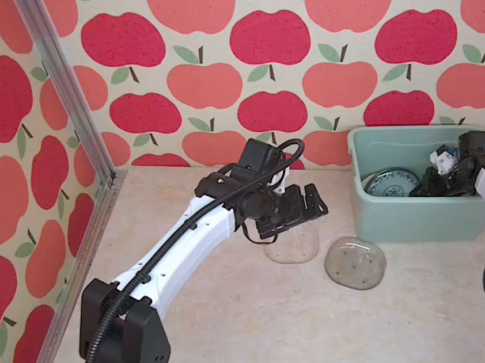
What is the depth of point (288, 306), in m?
0.967
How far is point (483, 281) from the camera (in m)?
0.734
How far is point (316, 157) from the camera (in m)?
1.238
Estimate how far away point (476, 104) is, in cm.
110.4
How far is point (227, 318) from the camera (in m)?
0.953
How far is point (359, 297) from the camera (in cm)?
98.5
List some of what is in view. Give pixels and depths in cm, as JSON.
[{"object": "clear grey glass plate", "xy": [352, 262], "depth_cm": 104.7}]
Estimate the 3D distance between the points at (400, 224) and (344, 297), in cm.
24.7
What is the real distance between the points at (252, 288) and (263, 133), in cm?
43.6
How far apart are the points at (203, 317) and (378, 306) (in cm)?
40.1
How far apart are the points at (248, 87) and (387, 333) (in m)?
0.678
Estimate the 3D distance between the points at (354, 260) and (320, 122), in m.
0.386
